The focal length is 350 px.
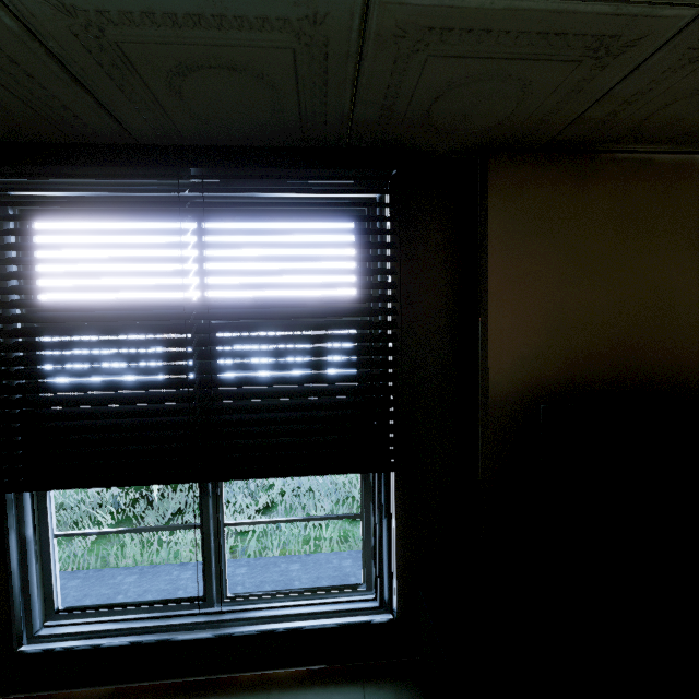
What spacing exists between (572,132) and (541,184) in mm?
241

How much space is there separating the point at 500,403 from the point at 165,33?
202 cm

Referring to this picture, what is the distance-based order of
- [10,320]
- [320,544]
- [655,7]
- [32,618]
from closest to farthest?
1. [655,7]
2. [10,320]
3. [32,618]
4. [320,544]

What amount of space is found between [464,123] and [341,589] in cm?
249

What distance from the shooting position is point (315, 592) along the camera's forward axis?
1979 mm

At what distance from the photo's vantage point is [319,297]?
5.99 ft

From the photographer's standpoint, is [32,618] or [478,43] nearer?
[478,43]

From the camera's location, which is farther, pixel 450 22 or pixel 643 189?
pixel 643 189

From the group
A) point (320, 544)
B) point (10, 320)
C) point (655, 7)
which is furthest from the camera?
point (320, 544)

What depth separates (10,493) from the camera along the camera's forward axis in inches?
67.8

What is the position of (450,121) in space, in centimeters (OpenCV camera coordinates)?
(45, -102, 156)

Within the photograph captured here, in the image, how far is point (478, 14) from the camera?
103cm

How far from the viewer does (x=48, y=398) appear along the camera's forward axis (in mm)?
1757

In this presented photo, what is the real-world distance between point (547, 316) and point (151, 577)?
3943mm

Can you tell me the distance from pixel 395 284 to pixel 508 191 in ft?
2.46

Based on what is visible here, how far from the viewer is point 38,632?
5.98ft

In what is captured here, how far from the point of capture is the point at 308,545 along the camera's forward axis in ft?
12.0

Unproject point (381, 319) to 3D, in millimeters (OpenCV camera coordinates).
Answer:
(174, -162, 1886)

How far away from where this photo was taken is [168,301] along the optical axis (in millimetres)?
1757

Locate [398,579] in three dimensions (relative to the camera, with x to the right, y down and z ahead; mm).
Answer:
(275, 1299, 1975)

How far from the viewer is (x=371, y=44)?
3.70 ft

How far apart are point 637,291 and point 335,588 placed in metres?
2.34

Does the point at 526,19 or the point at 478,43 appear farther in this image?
the point at 478,43
